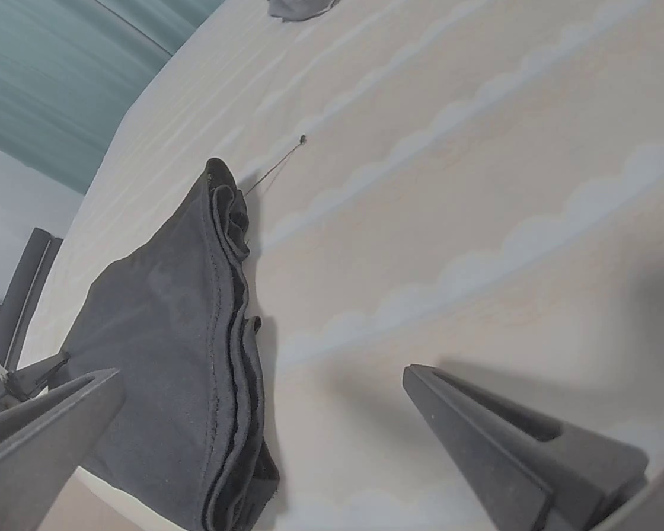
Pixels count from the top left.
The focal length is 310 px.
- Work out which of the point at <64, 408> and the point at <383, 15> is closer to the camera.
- the point at <64, 408>
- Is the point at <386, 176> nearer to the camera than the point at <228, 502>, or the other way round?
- the point at <228, 502>
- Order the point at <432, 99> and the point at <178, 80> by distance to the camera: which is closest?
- the point at <432, 99>
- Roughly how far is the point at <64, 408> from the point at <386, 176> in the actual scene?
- around 6.4 in
